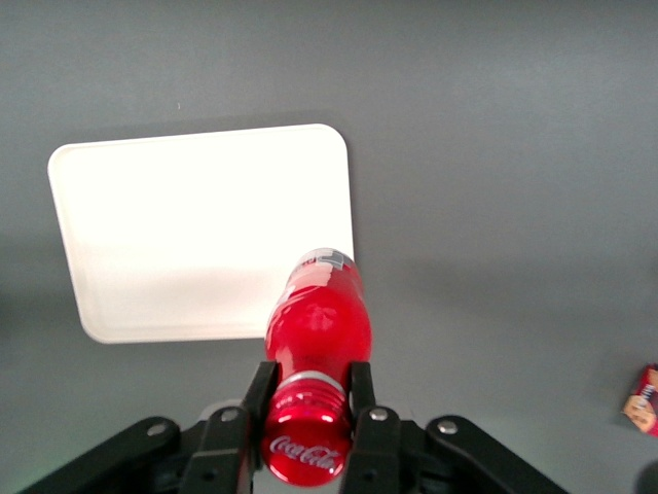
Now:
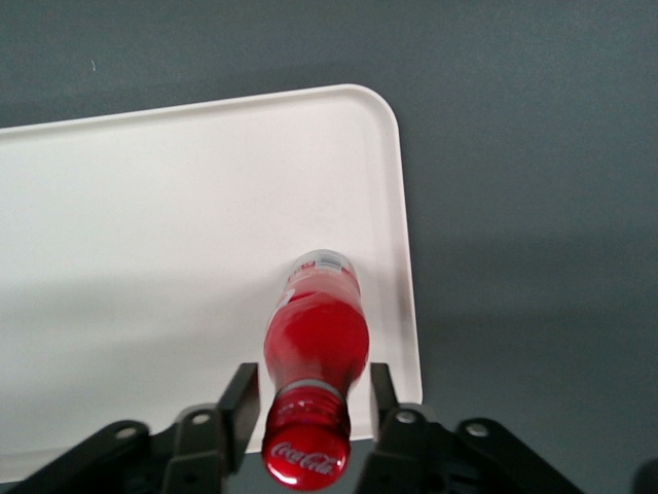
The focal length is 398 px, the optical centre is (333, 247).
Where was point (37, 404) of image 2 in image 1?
[130, 298]
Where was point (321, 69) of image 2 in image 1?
[306, 114]
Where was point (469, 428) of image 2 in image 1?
on the gripper
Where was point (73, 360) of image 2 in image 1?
[152, 273]
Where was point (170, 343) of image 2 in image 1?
[208, 268]
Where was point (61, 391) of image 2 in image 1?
[143, 291]
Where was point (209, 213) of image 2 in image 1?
[236, 193]
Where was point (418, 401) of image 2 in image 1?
hidden
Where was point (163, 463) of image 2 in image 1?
on the gripper
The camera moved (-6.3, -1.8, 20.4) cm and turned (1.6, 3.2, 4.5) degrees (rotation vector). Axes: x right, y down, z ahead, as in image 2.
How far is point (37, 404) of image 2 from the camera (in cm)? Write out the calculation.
Same point in image 1: (130, 298)
Lens distortion: small
With the camera's turn undone = (130, 298) rotated by (-1.6, -3.2, -4.5) degrees = (105, 328)
Shift in y = 328 - 404 = -76 px
Pixels from centre = 328 - 247 = 81 px
Depth = (focal length * move down - pixels from centre * move ahead) / shift = (398 * (-1.8) - 81 * 20.4) / (-76) = (-716.4 - 1652.4) / (-76) = -2368.8 / (-76) = 31.2 cm
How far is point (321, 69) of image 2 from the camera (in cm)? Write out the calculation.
Same point in image 1: (306, 114)
Lens distortion: small
With the camera's turn undone = (306, 114) rotated by (-1.6, -3.2, -4.5) degrees = (274, 129)
Shift in y = 129 - 69 = 60 px
Pixels from centre = 129 - 247 = -118 px
Depth = (focal length * move down - pixels from centre * move ahead) / shift = (398 * (-1.8) - (-118) * 20.4) / 60 = (-716.4 - (-2407.2)) / 60 = 1690.8 / 60 = 28.2 cm
